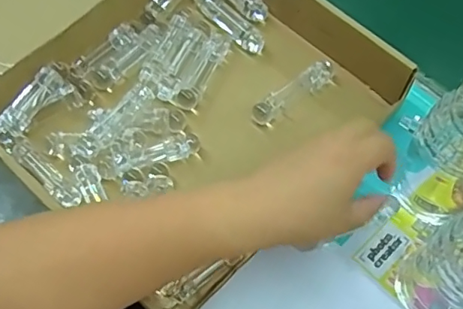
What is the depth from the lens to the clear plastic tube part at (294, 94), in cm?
50.7
